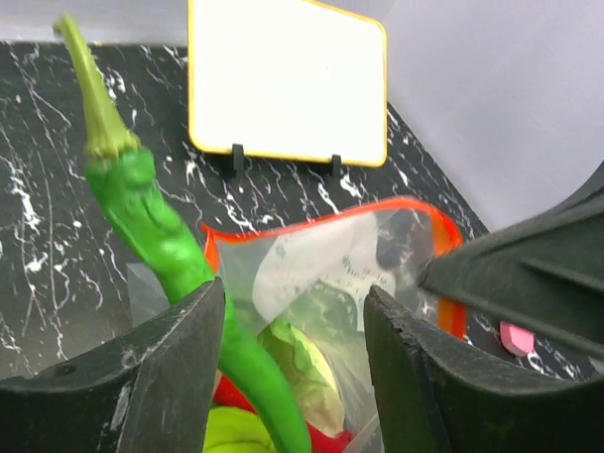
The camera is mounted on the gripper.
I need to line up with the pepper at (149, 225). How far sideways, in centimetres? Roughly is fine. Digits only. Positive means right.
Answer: -5
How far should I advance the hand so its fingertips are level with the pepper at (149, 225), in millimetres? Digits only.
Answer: 17
